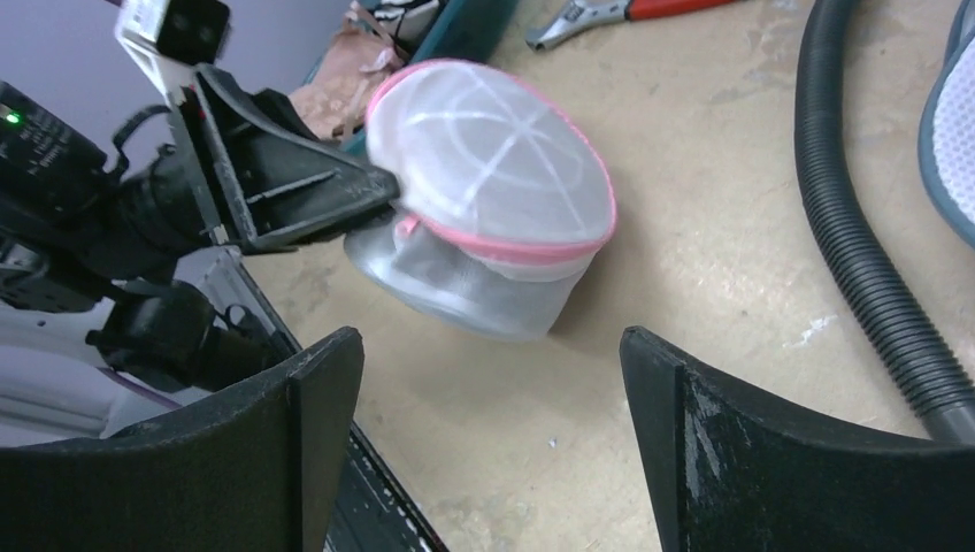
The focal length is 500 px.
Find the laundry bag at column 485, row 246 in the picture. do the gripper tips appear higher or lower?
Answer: Lower.
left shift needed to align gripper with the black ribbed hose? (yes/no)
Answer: No.
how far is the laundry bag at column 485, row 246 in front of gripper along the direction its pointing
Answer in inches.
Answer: 3.7 inches.
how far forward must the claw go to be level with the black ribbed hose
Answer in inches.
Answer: 0.7 inches.
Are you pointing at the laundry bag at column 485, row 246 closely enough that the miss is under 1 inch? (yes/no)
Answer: No.
